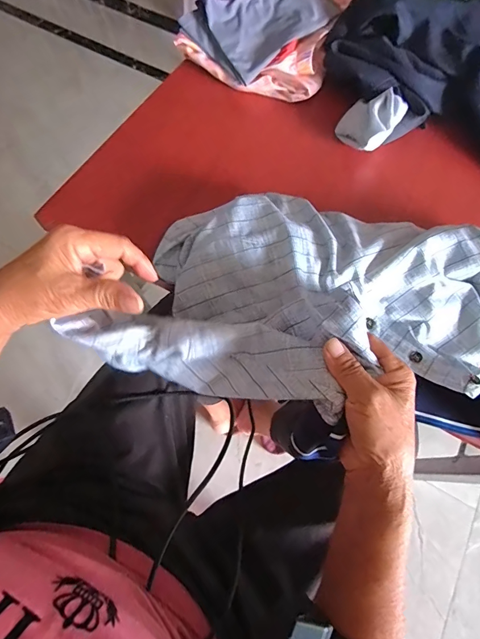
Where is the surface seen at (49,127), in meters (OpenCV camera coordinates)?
(-0.640, -0.652, 1.300)

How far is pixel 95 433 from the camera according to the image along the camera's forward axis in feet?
1.435

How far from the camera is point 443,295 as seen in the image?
1.270ft

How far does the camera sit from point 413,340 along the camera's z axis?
0.382 m

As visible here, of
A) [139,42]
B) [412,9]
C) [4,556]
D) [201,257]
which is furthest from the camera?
[139,42]

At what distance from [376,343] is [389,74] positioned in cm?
40.3

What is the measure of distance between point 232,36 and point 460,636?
116.4 cm

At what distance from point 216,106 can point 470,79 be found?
34.7cm

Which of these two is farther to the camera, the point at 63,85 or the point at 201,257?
the point at 63,85

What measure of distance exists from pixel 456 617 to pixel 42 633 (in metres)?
0.889

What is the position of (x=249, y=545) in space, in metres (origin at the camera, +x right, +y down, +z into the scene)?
(0.011, 0.226, 0.387)

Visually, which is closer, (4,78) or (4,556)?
(4,556)

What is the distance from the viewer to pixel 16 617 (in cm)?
23.0

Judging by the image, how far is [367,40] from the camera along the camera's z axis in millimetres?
517

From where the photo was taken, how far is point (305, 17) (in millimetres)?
529

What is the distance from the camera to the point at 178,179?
494mm

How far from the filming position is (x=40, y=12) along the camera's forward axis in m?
1.560

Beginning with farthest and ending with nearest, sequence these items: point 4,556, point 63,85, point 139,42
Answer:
point 139,42
point 63,85
point 4,556

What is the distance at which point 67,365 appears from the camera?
0.929 meters

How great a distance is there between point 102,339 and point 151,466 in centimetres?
19.2

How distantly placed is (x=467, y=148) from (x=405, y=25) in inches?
7.41

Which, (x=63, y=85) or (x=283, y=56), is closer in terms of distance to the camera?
(x=283, y=56)

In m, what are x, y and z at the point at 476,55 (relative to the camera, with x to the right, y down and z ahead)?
(0.312, -0.347, 0.468)
